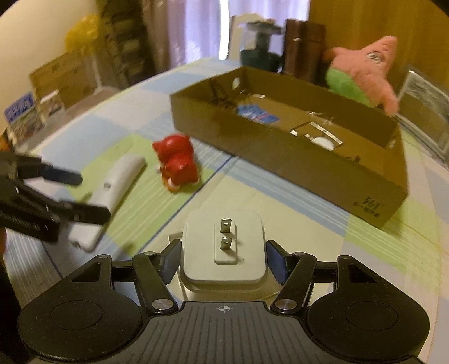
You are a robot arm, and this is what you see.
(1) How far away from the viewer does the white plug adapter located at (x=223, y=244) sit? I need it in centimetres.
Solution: 11.7 centimetres.
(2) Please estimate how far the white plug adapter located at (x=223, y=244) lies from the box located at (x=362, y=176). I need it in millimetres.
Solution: 161 millimetres.
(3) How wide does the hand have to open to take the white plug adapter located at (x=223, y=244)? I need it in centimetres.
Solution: 4.9 centimetres.
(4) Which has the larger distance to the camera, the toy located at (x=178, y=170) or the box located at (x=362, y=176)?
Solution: The toy.
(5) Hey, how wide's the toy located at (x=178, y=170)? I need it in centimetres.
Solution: 4.2 centimetres.
